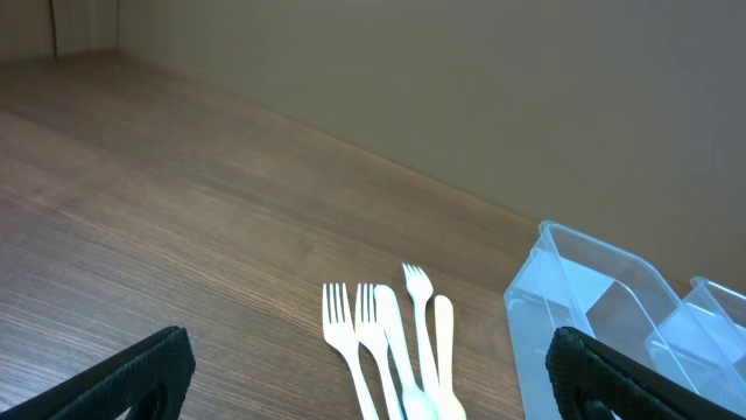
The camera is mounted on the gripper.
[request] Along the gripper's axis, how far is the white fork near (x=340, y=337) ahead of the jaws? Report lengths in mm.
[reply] Still 157 mm.
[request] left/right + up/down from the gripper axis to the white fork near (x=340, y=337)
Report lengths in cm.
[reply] Shift 2.6 cm left and 15.3 cm down.
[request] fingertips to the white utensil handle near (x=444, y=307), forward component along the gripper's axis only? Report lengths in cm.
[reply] 21.9 cm in the pointing direction.
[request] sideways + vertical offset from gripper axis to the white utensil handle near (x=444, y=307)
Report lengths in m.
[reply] Move 0.069 m right and 0.175 m down.
